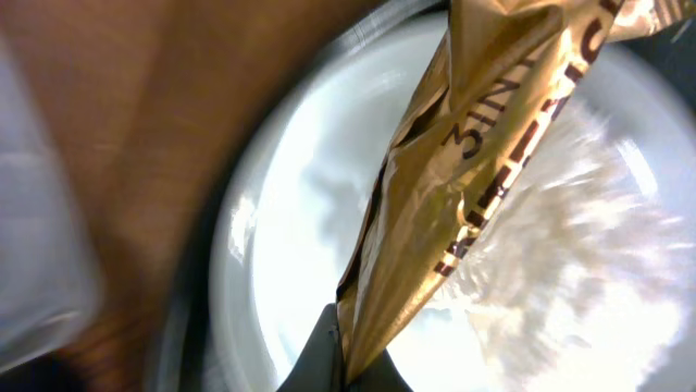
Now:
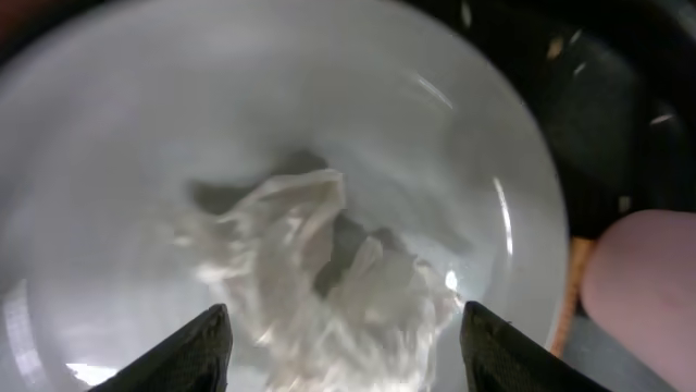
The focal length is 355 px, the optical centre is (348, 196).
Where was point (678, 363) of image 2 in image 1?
out of view
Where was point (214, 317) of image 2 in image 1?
on the gripper
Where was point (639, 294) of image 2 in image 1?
out of view
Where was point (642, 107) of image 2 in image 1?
out of view
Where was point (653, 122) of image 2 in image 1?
out of view
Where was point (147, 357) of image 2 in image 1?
on the gripper
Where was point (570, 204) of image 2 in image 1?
out of view
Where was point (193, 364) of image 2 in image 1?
on the gripper
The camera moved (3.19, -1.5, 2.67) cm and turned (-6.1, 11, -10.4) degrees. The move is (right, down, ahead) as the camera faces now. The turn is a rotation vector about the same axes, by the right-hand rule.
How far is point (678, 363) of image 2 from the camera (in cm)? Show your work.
Same point in image 1: out of view, so can't triangulate
Depth ≈ 11.2 cm
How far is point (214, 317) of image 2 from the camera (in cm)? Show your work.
Same point in image 1: it moves with the camera, so can't triangulate
Depth ≈ 8.4 cm
